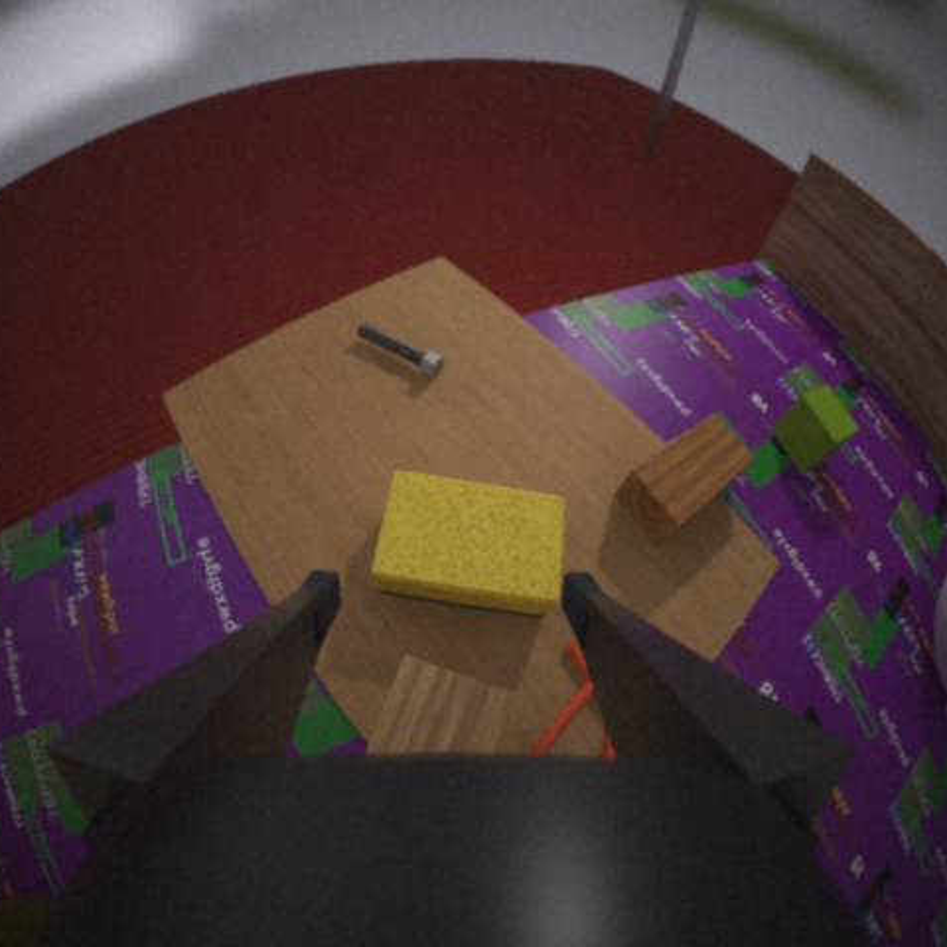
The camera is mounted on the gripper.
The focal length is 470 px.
Looking down the gripper's axis, how far ahead of the tips is the block near <683, 478>? I need it in cm. Reply in plain English. -> About 12.6 cm along the axis.
Is the block near <683, 478> to your left, gripper-wise? -> no
With depth held fixed, what translation aligns the gripper with the surface at <719, 452>? I need it in cm. Reply in plain English. -> Shift 16.8 cm right and 1.9 cm up.
For alignment with the bolt near <423, 362>, is a left correction of the hand required? -> yes
Vertically, in the gripper's view, how far is the block near <683, 478> from the jaws' center line? I need it in cm. Reply in plain English. -> Nudge it 0.5 cm up.
Sideways distance, fingertips to the sponge near <470, 545>? I need it in cm. Reply in plain English. -> 0.9 cm right, roughly.
Find the gripper displacement, left-right and up-down in the camera view, that aligns it with the cube near <813, 429>. I need it in cm. Reply in plain English. -> 27.2 cm right and 3.5 cm up, then it's aligned.
